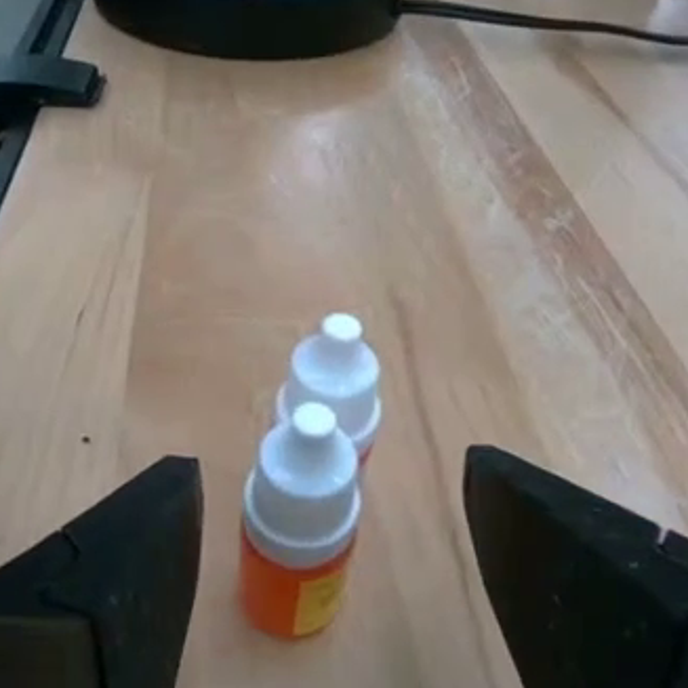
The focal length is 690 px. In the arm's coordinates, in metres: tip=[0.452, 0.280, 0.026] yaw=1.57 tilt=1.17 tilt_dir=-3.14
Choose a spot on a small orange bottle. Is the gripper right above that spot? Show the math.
Small orange bottle: pixel (301, 495)
Spot straight below the gripper: (337, 472)
Offset right in the picture ≈ -0.006 m
Offset up in the picture ≈ -0.011 m
Picture right, in the arm's axes = (cos(yaw), sin(yaw)) = (cos(1.57), sin(1.57)) = (0.001, 1.000)
Picture up, in the arm's axes = (-sin(yaw), cos(yaw)) = (-1.000, 0.001)
Move = offset right × picture right + offset up × picture up = -0.006 × (0.001, 1.000) + (-0.011) × (-1.000, 0.001) = (0.011, -0.006) m
New position = tip + move = (0.452, 0.280) + (0.011, -0.006) = (0.463, 0.274) m
Distance to move = √(0.011² + (-0.006)²) = 0.013 m
Lined up (within 0.02 m)? 0.013 < 0.02, so yes
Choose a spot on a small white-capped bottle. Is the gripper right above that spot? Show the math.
Small white-capped bottle: pixel (335, 362)
Spot straight below the gripper: (337, 472)
Offset right in the picture ≈ -0.001 m
Offset up in the picture ≈ 0.010 m
Picture right, in the arm's axes = (cos(yaw), sin(yaw)) = (cos(1.57), sin(1.57)) = (0.001, 1.000)
Picture up, in the arm's axes = (-sin(yaw), cos(yaw)) = (-1.000, 0.001)
Move = offset right × picture right + offset up × picture up = -0.001 × (0.001, 1.000) + 0.010 × (-1.000, 0.001) = (-0.010, -0.001) m
New position = tip + move = (0.452, 0.280) + (-0.010, -0.001) = (0.442, 0.279) m
Distance to move = √((-0.010)² + (-0.001)²) = 0.010 m
Lined up (within 0.02 m)? 0.010 < 0.02, so yes
